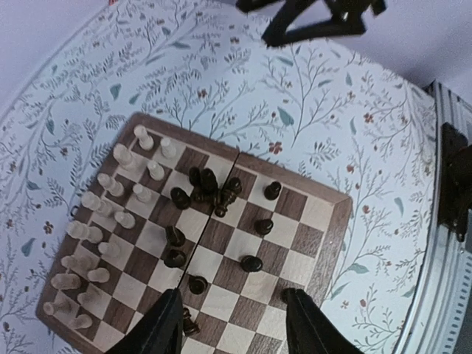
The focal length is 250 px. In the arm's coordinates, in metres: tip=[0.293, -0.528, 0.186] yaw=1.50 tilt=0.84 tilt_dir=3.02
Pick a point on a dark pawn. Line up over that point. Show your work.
Dark pawn: at (251, 265)
Spot straight below the gripper: (226, 284)
Gap right in the picture ~ 0.024 m
Gap up in the picture ~ 0.019 m
Picture right, in the arm's axes = (cos(yaw), sin(yaw)) = (cos(1.50), sin(1.50)) = (0.071, 0.997)
Picture up, in the arm's axes = (-sin(yaw), cos(yaw)) = (-0.997, 0.071)
Move = gap right * picture right + gap up * picture up = 0.024 * (0.071, 0.997) + 0.019 * (-0.997, 0.071) = (-0.017, 0.025) m
New position = tip + move = (0.293, -0.528) + (-0.017, 0.025) = (0.276, -0.503) m
Length of the move = sqrt((-0.017)**2 + 0.025**2) = 0.030 m
Lined up to begin with (within 0.02 m)? 0.030 >= 0.02, so no
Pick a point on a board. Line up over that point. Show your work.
Board: at (238, 315)
Spot straight below the gripper: (226, 284)
Gap right in the picture ~ 0.012 m
Gap up in the picture ~ -0.032 m
Picture right, in the arm's axes = (cos(yaw), sin(yaw)) = (cos(1.50), sin(1.50)) = (0.071, 0.997)
Picture up, in the arm's axes = (-sin(yaw), cos(yaw)) = (-0.997, 0.071)
Move = gap right * picture right + gap up * picture up = 0.012 * (0.071, 0.997) + (-0.032) * (-0.997, 0.071) = (0.033, 0.010) m
New position = tip + move = (0.293, -0.528) + (0.033, 0.010) = (0.326, -0.518) m
Length of the move = sqrt(0.033**2 + 0.010**2) = 0.034 m
Lined up to begin with (within 0.02 m)? 0.034 >= 0.02, so no
